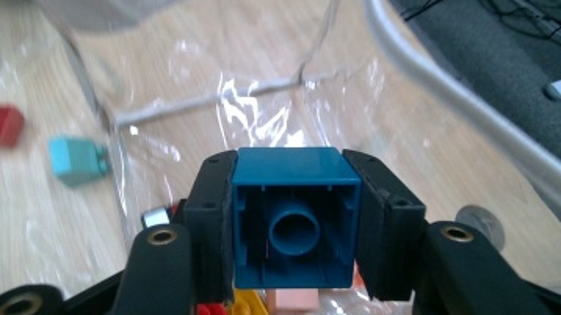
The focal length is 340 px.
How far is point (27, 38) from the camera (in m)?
0.34
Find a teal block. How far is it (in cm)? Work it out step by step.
Pixel: (77, 155)
Edges: (53, 163), (105, 155)
Apparent size = √((105 − 53)² + (163 − 155)²) = 53 px
Actual size ≈ 4.0 cm
Depth = focal length × actual size / apparent size = 340 × 4.0 / 53 = 25.7 cm
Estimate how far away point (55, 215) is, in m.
0.27
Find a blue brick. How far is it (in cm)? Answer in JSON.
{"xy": [271, 240], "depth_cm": 8.3}
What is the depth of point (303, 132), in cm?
33.5
